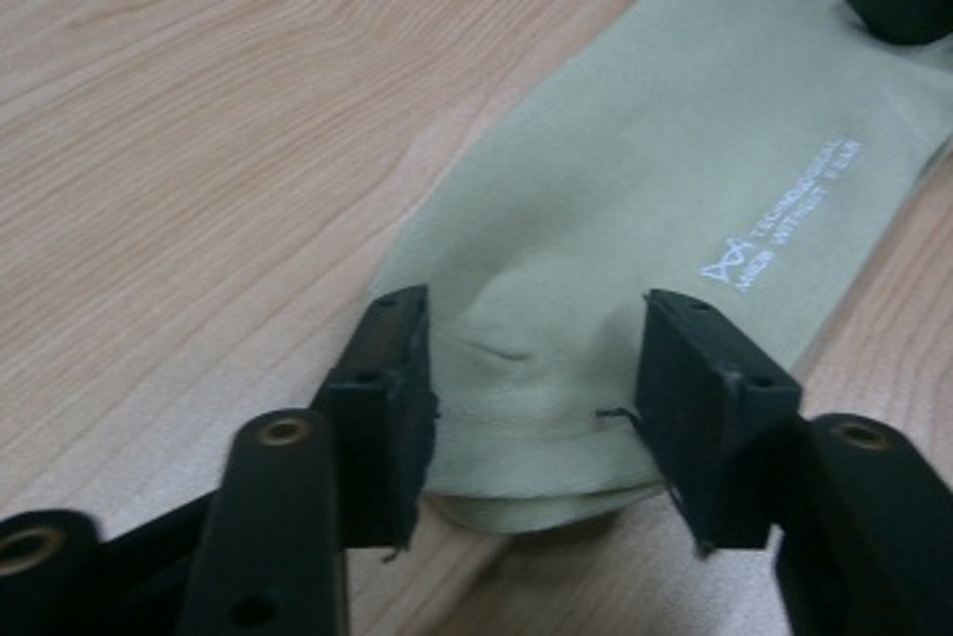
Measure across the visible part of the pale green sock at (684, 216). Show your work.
True size ≈ 7.1 cm
Edge pixels: (551, 77), (805, 344)
Size in pixels = √((805 − 551)² + (344 − 77)²) = 369 px
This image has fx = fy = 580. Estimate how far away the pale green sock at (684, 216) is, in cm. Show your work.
Depth = focal length × true size / size in pixels = 580 × 7.1 / 369 = 11.2 cm
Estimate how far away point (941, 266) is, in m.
0.126
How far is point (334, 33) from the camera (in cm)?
15.5
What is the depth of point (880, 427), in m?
0.068
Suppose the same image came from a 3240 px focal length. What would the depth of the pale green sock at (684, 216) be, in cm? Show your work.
Depth = focal length × true size / size in pixels = 3240 × 7.1 / 369 = 62.3 cm
